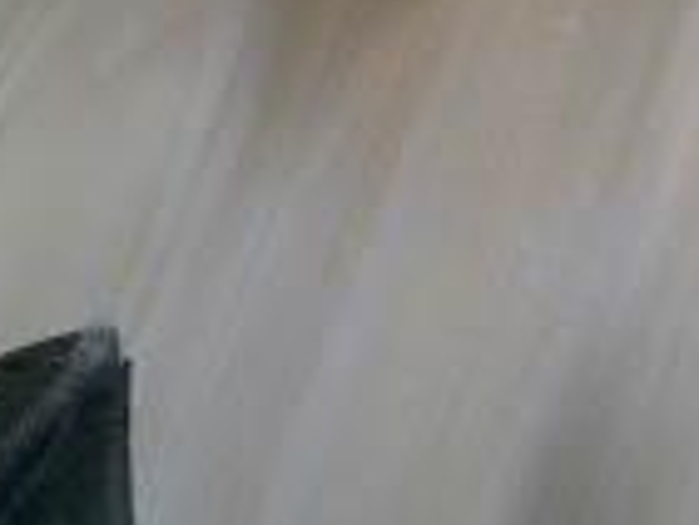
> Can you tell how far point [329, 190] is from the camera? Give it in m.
0.197 meters
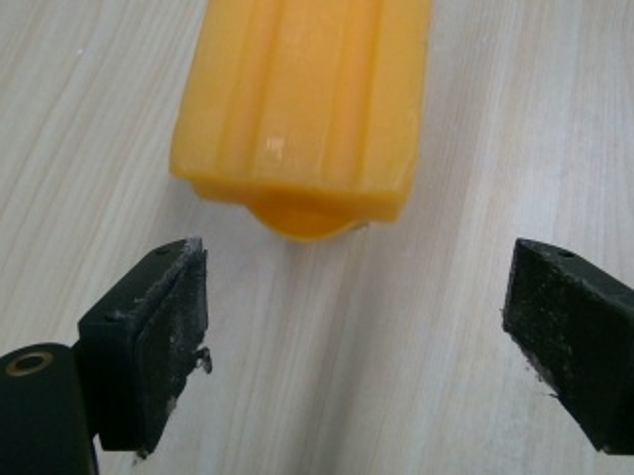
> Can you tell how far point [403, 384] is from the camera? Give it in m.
0.184 meters
